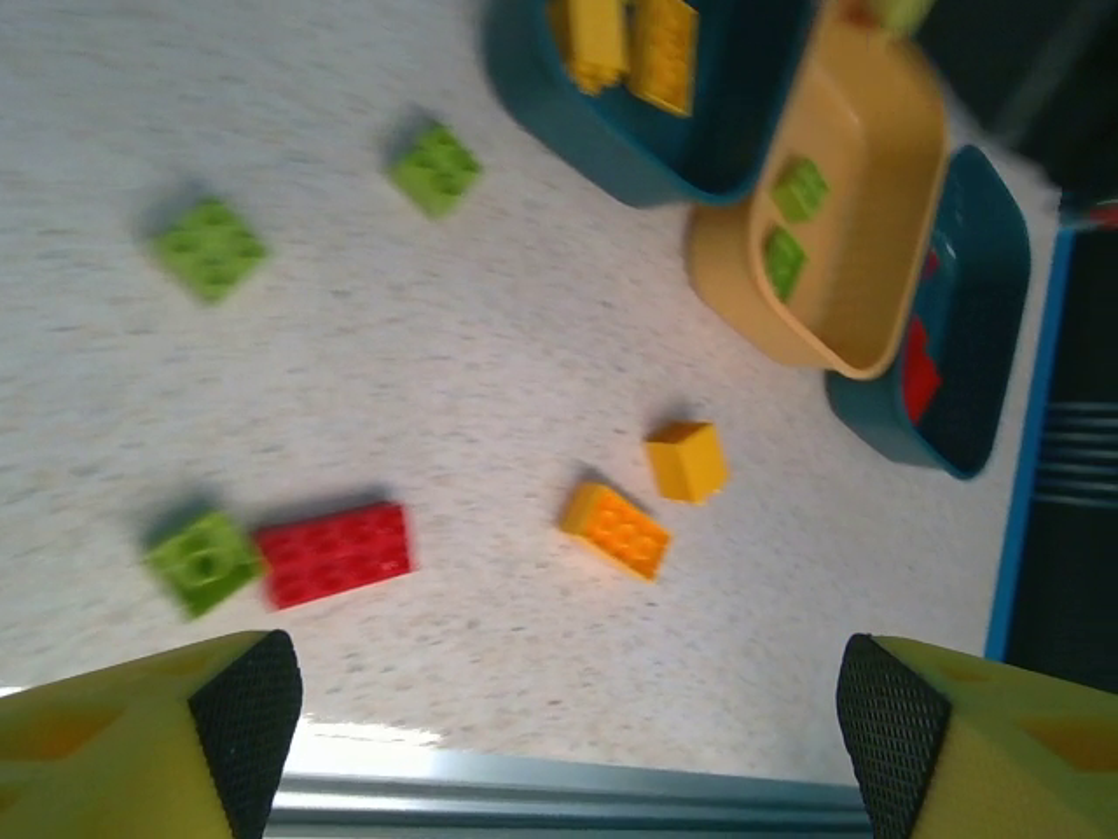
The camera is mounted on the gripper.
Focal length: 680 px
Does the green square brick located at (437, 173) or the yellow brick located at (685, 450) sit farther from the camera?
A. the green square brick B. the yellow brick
B.
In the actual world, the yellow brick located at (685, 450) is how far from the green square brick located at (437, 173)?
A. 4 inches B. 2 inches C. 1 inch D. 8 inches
D.
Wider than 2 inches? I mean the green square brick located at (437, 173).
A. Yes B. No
B.
